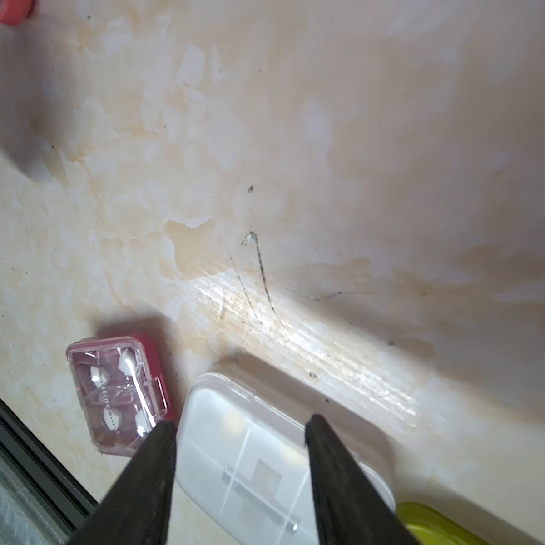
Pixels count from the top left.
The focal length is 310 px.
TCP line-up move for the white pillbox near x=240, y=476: Left 0.2 centimeters / down 5.8 centimeters.
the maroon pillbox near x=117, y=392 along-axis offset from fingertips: 6.5 centimeters.
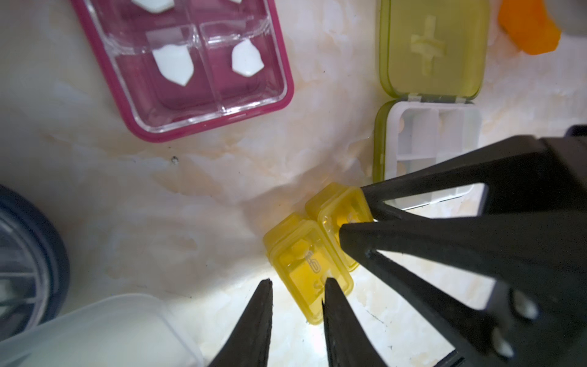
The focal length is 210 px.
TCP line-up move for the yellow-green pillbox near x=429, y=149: Right 9.2 centimeters / up 4.1 centimeters.
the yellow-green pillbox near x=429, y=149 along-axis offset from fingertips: 7.1 centimeters.
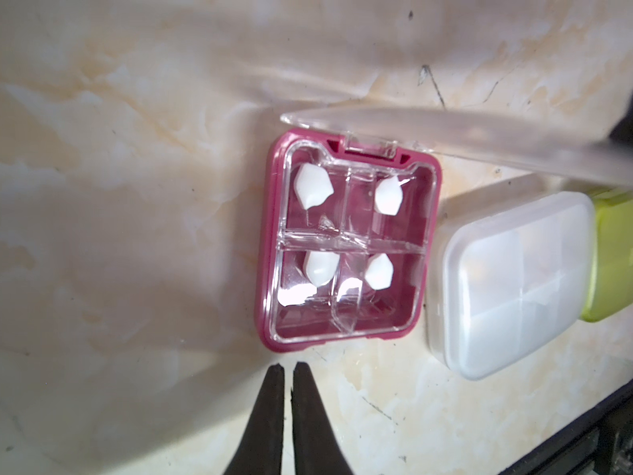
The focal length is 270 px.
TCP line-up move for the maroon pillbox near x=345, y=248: Right 2.2 centimeters / up 4.0 centimeters.
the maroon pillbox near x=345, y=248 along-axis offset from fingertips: 2.1 centimeters.
